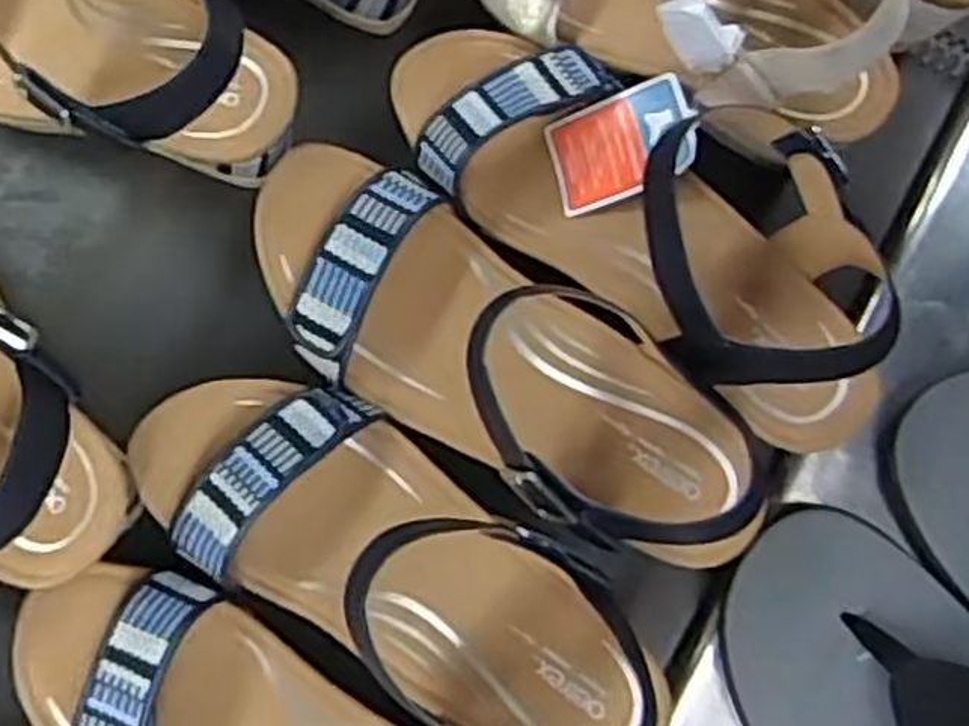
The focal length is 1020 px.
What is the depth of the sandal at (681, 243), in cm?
43.2
